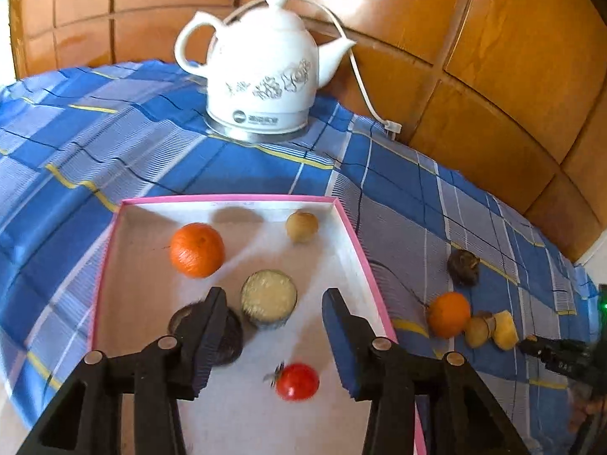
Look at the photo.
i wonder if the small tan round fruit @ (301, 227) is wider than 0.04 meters no
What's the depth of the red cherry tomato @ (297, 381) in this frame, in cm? ~12.7 centimeters
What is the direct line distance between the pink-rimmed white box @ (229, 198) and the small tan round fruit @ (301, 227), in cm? ~6.3 centimeters
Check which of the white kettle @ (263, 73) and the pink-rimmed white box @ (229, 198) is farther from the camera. the white kettle
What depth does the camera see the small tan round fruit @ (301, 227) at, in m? ~0.208 meters
